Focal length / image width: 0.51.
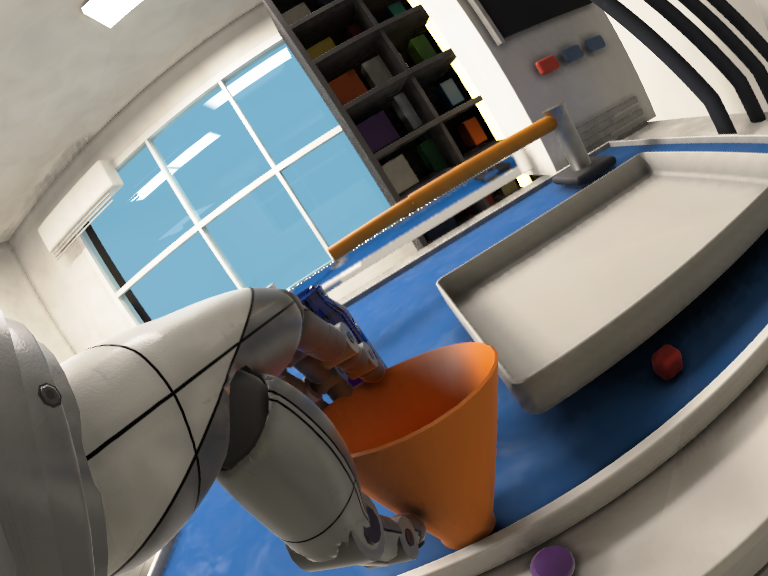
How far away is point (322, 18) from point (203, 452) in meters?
2.509

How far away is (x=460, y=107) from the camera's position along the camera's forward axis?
6.771 feet

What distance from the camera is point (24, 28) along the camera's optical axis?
1.096 metres

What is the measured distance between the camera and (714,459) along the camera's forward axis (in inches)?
5.34

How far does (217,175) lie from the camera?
326.1 centimetres

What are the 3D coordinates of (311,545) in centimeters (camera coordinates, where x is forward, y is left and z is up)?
(8.5, 1.9, -6.6)

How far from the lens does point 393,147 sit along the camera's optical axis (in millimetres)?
2104

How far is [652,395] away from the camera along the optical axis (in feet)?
0.610

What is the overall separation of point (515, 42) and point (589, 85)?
18.1 cm

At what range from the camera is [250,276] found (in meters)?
3.536

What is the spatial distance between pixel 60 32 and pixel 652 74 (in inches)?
115.21

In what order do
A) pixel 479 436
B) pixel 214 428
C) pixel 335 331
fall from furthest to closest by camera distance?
pixel 335 331 → pixel 479 436 → pixel 214 428

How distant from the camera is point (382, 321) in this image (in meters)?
0.544

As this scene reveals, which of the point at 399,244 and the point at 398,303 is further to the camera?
the point at 399,244

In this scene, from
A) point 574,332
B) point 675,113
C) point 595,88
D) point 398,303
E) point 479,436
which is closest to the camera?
point 479,436

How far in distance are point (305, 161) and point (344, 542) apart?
11.439 feet

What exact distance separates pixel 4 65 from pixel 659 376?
9.122 feet

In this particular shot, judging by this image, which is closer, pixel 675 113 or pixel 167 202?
pixel 675 113

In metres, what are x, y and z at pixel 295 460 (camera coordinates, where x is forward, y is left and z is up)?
(0.080, 0.019, -0.038)

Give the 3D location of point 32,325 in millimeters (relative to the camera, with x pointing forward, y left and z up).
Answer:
(2823, 3521, -376)

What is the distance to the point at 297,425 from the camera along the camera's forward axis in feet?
0.271

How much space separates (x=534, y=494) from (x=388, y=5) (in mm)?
2912

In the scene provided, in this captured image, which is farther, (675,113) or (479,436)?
(675,113)
